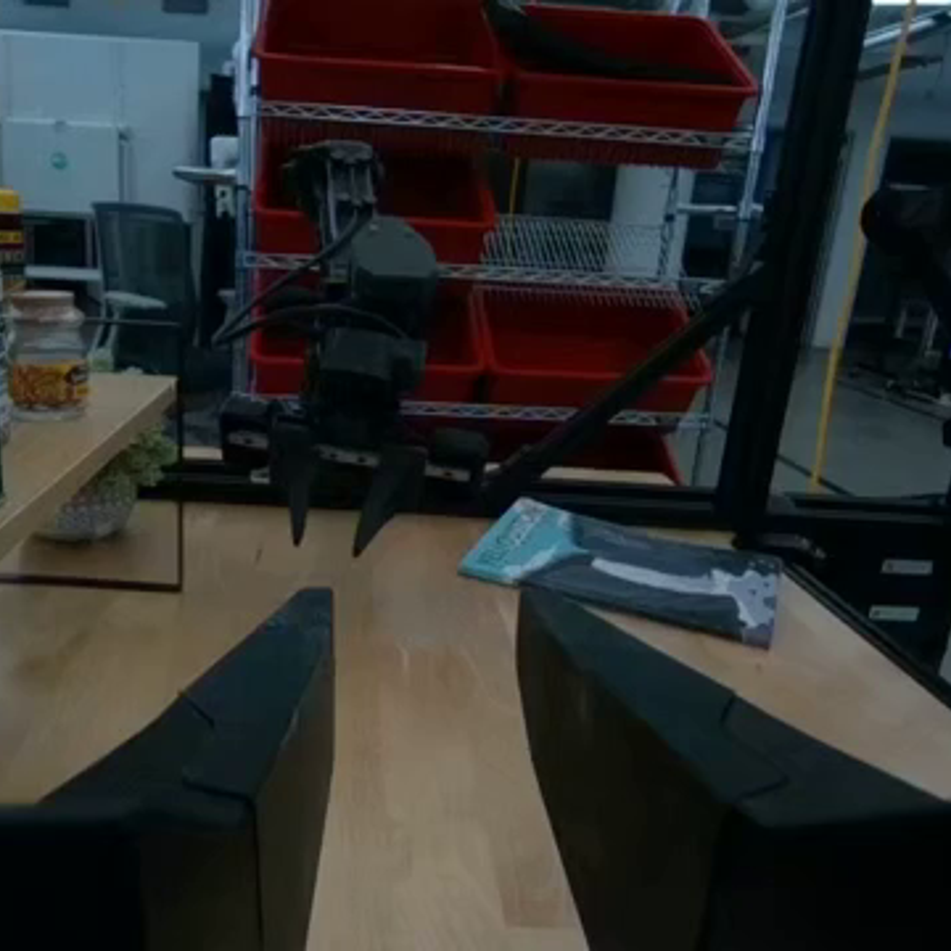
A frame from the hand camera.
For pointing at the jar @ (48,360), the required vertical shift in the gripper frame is down.
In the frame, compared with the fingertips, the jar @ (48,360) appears higher.
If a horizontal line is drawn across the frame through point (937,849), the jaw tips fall above it.
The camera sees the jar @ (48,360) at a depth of 40.4 centimetres.
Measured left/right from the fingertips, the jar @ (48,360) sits 15.8 centimetres to the left.
